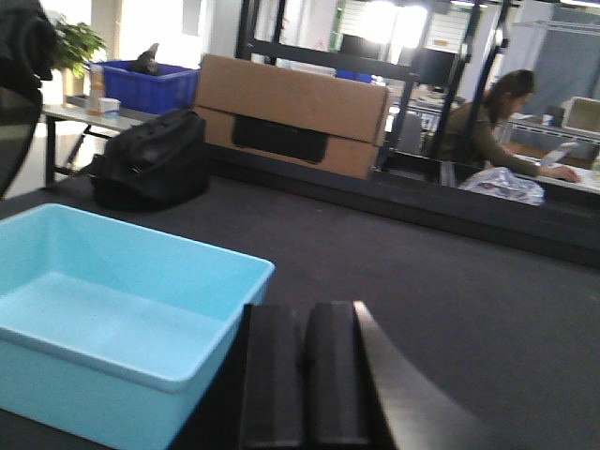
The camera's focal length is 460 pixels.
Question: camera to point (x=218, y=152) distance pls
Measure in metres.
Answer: 1.181

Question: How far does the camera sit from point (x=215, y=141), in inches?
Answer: 47.6

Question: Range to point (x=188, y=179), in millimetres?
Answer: 1031

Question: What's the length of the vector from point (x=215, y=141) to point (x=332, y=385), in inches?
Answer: 46.0

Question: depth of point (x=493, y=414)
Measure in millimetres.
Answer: 545

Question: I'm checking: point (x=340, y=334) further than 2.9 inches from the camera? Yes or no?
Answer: yes

